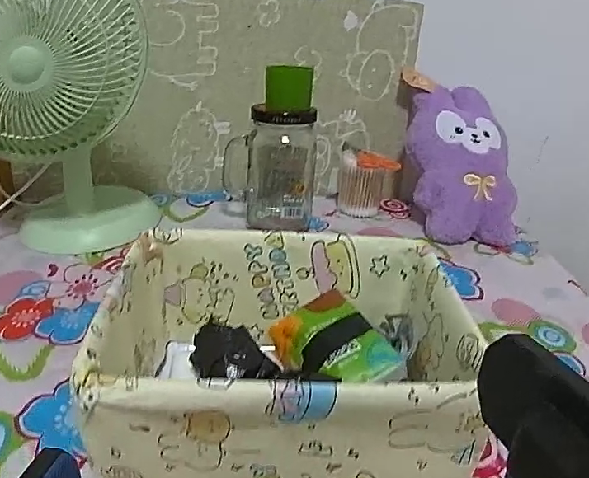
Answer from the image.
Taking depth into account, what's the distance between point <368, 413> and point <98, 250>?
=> ~40.4 centimetres
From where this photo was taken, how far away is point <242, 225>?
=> About 60.2 centimetres.
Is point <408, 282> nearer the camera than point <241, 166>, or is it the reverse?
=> Point <408, 282>.
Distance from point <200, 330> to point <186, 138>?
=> Looks like 43.0 centimetres.
